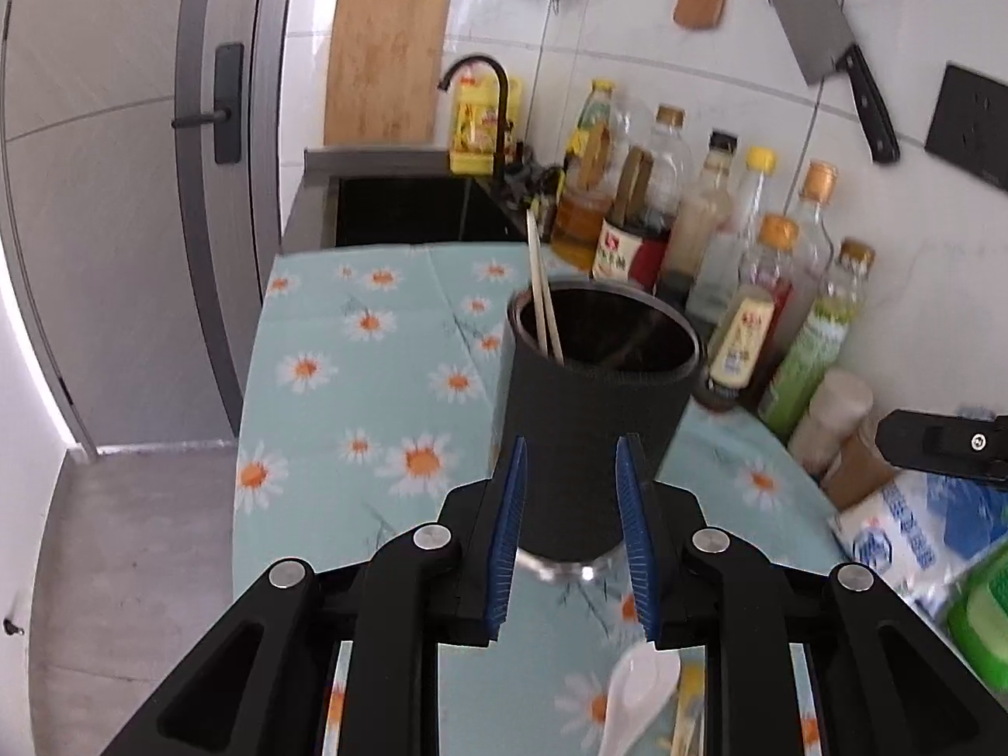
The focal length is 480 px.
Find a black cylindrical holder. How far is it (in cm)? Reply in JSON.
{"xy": [561, 419], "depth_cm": 22.0}
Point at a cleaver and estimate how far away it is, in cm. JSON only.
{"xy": [824, 44], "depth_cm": 37.8}
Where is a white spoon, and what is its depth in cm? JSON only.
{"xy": [647, 674], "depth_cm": 21.4}
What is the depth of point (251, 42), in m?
0.716
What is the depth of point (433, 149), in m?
1.029
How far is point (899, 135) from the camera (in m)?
0.341
